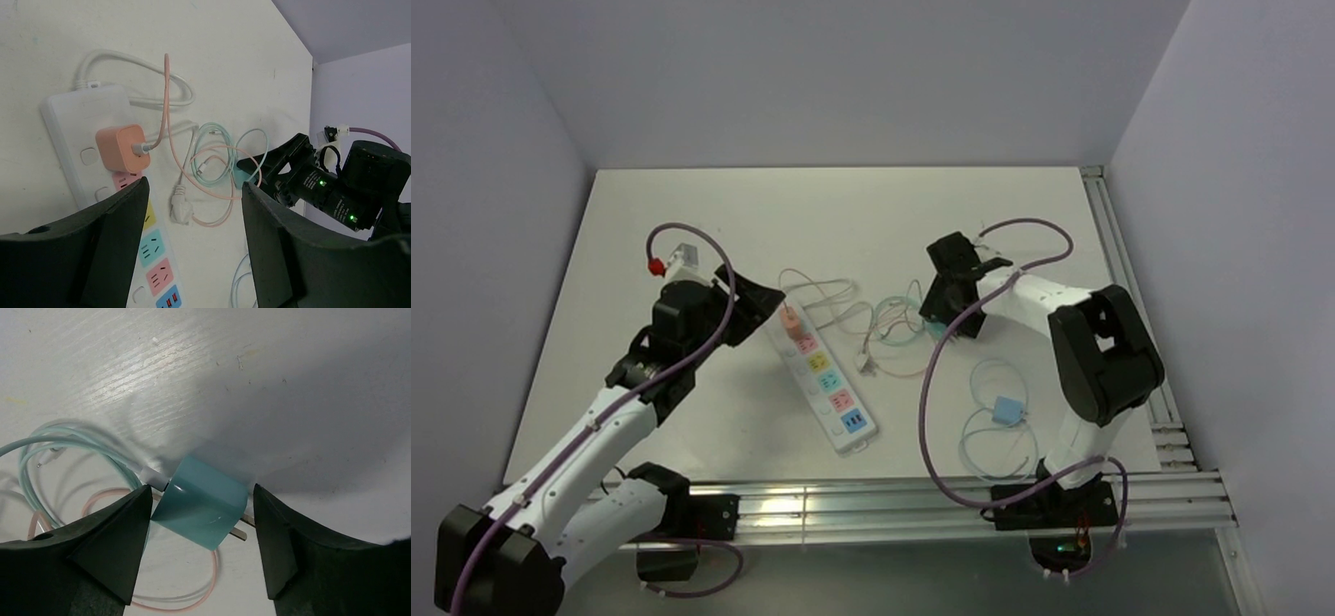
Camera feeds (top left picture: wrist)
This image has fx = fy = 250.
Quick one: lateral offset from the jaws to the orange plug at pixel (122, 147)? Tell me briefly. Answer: Roughly 6.6cm to the left.
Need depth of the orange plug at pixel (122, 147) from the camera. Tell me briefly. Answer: About 21.7cm.
